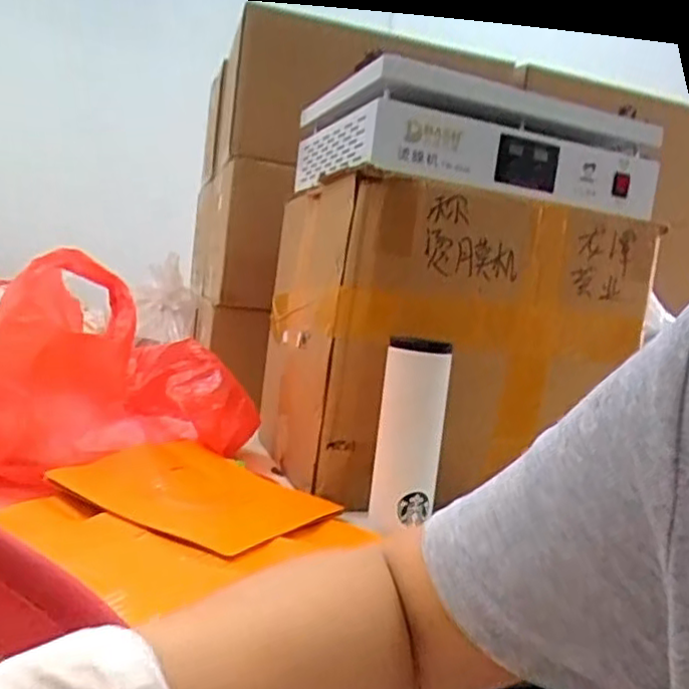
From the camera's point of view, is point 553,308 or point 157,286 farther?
point 157,286

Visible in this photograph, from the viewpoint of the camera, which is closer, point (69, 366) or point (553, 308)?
point (69, 366)

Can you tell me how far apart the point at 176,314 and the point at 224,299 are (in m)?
0.28

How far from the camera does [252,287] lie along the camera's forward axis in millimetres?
1266

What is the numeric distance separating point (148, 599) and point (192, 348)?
499 mm

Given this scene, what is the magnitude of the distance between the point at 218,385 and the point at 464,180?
16.31 inches

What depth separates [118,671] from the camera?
20.2cm

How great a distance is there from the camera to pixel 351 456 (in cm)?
80.3

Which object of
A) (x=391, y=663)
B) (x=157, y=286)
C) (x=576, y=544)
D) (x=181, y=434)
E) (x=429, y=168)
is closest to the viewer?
(x=576, y=544)

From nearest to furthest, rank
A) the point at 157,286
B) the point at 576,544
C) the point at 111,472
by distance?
the point at 576,544
the point at 111,472
the point at 157,286

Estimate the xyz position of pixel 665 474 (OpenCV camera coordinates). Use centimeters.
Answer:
(11.0, 4.4, 23.5)

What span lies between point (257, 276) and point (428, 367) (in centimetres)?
63.5

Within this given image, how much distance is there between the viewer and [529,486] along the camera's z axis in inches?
11.23

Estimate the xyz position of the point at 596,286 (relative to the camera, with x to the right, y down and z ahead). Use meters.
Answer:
(0.316, -0.073, 0.866)

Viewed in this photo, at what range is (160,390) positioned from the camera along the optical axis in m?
0.94

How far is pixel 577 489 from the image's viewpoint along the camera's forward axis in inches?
10.39

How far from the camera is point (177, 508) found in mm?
697

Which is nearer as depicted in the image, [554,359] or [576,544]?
[576,544]

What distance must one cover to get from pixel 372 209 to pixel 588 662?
0.58 metres

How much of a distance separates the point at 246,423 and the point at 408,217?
0.38m

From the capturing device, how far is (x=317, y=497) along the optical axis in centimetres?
79.3

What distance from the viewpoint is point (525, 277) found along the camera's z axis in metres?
0.82

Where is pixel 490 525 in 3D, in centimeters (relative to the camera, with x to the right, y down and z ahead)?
(6.2, 7.7, 29.4)
